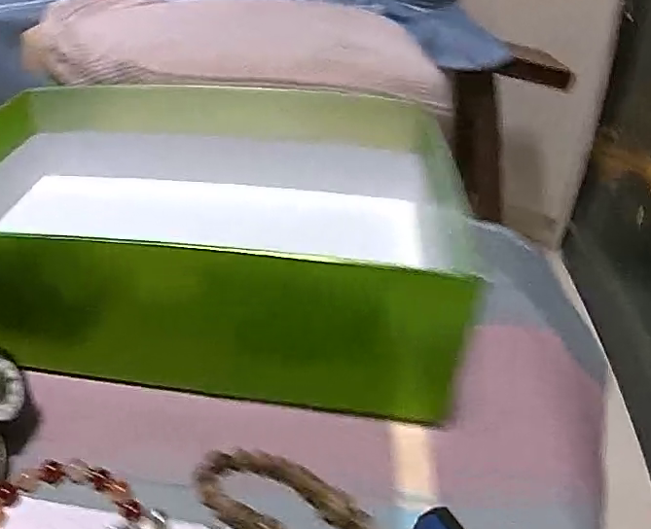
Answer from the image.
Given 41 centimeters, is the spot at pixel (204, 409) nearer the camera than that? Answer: Yes
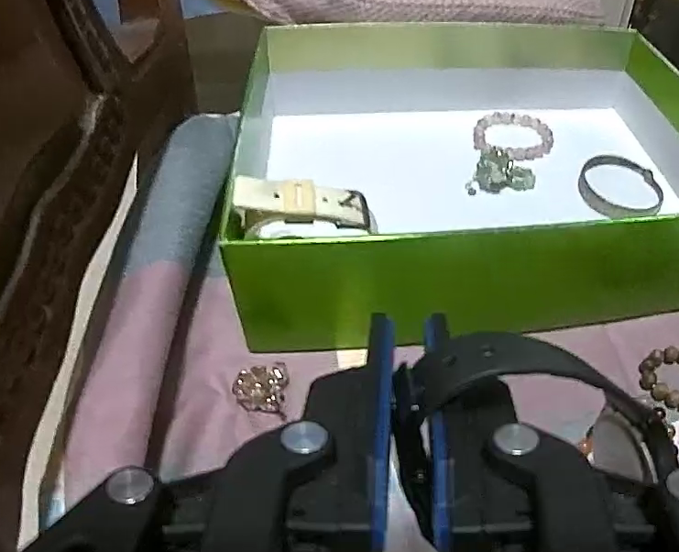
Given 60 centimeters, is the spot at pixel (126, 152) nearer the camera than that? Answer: Yes
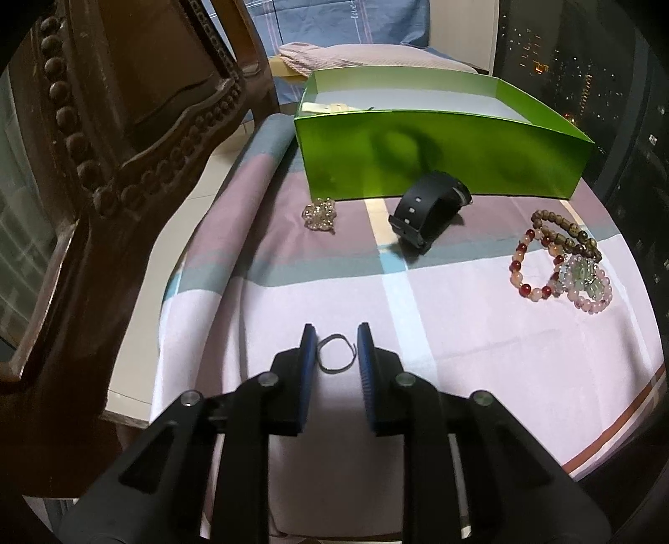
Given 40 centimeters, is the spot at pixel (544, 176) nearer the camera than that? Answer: Yes
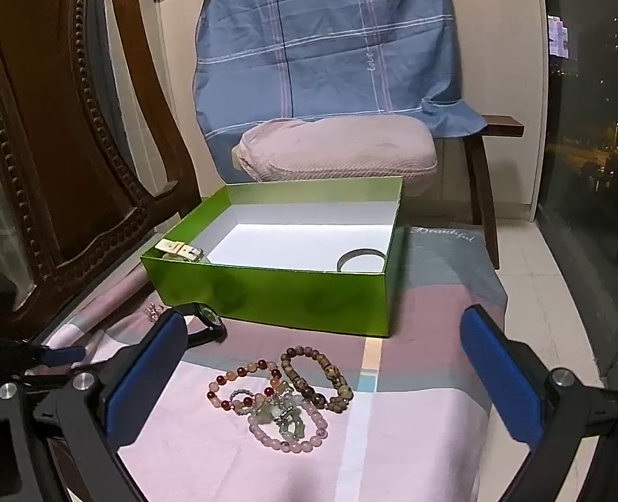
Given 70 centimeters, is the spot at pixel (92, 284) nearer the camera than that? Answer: Yes
